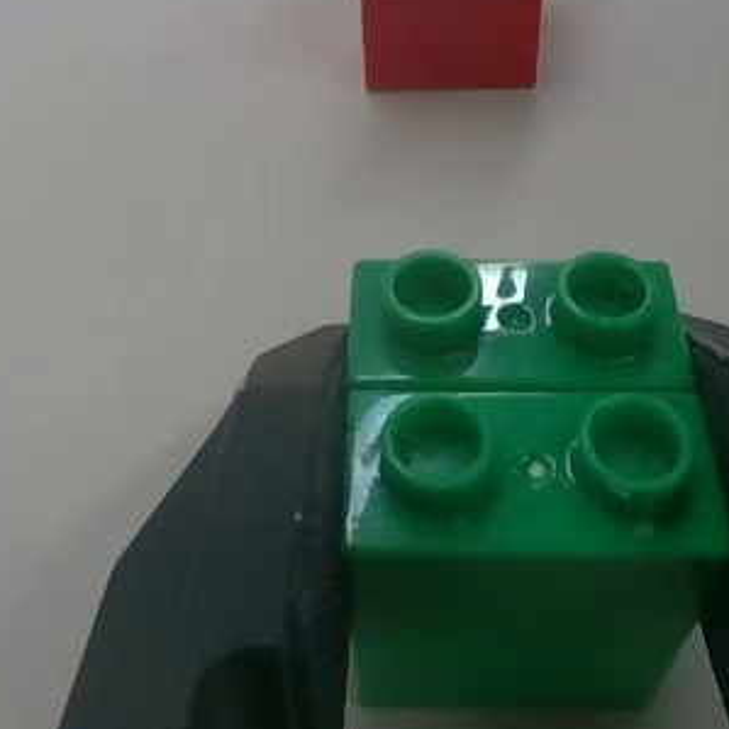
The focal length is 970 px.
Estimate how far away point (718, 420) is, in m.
0.080
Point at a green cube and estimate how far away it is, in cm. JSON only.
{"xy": [537, 522], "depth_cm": 7.4}
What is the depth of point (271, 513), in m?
0.064
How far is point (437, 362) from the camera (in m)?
0.087
